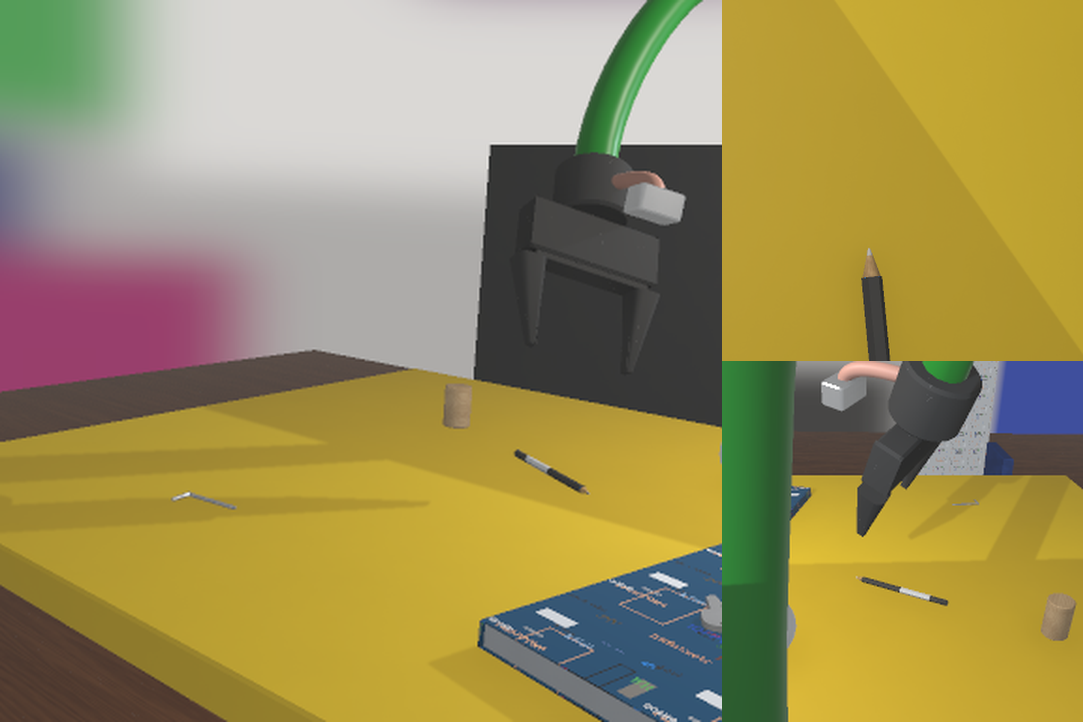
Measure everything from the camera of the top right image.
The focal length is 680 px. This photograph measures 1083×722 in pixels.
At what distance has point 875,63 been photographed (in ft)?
0.825

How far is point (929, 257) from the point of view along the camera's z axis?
24.3 cm

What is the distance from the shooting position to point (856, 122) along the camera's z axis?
245mm

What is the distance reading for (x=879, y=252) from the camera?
0.239 meters

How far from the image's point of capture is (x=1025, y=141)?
0.260 meters

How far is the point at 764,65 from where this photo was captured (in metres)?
0.241

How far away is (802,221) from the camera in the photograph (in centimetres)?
23.4

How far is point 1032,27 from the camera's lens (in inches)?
10.62
